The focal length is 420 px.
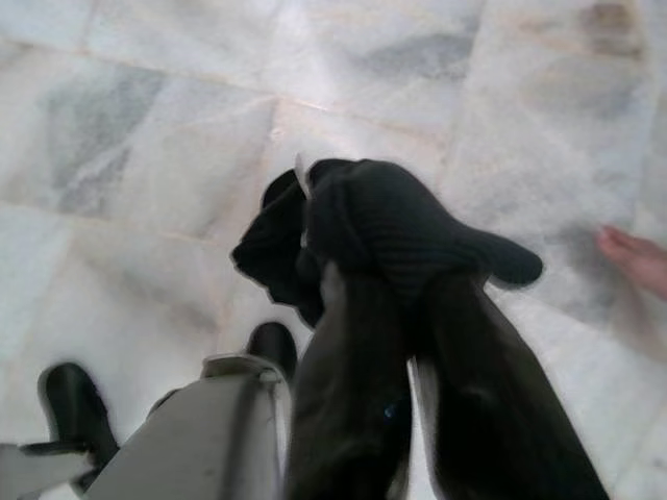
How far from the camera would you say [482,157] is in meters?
0.688

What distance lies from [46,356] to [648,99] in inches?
41.38

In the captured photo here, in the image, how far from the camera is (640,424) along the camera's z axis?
661 millimetres

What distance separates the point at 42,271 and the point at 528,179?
772mm

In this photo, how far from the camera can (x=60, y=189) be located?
0.642 meters

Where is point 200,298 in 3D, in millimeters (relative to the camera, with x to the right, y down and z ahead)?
(-202, 78, 637)

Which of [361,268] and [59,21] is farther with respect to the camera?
[59,21]

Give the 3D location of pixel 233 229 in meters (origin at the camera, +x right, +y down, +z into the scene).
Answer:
(-0.155, -0.026, 0.651)

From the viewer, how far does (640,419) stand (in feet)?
2.171

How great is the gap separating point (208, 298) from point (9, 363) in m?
0.302

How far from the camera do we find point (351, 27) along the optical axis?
27.43 inches

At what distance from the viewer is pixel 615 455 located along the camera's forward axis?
656mm

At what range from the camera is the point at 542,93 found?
70.6 cm

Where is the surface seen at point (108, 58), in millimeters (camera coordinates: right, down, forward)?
(-358, -298, 664)

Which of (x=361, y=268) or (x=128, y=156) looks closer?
(x=361, y=268)

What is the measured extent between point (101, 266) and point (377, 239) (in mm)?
664

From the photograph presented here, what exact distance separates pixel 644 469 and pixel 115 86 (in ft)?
3.342

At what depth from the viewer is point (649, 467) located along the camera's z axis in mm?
657

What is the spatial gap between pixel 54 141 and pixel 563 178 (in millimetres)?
811

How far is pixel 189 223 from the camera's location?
649mm

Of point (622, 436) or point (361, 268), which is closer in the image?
point (361, 268)
